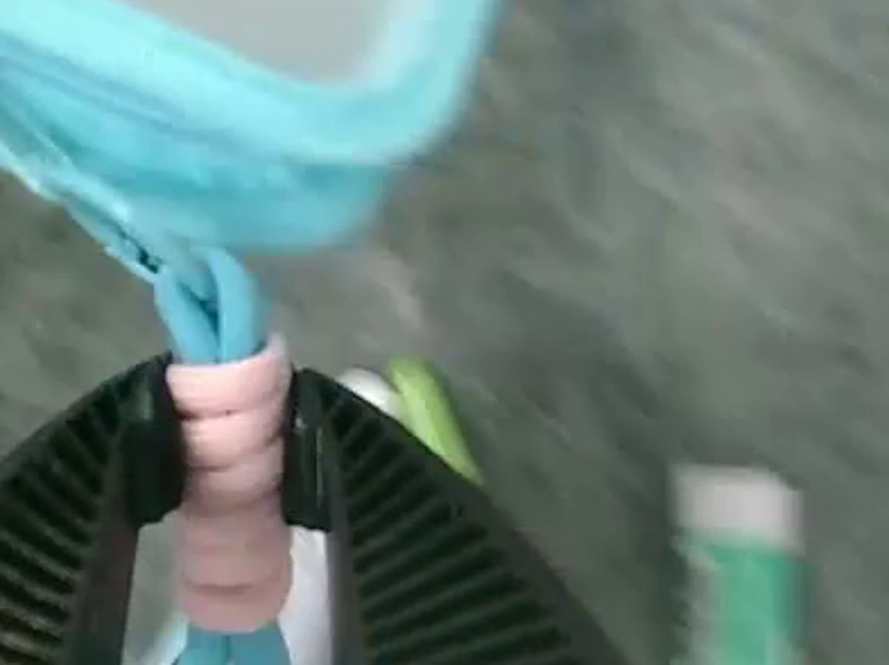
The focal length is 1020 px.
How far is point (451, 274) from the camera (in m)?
0.22
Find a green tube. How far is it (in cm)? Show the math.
Position in the image: (738, 609)
Edge pixels: (689, 623), (804, 619)
Size in the image = √((804 - 689)² + (623 - 619)²) = 115 px
Actual size ≈ 2.4 cm
Depth = focal length · actual size / size in the image = 1020 · 2.4 / 115 = 21.3 cm
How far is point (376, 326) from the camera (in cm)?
21.6
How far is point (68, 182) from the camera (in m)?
0.14
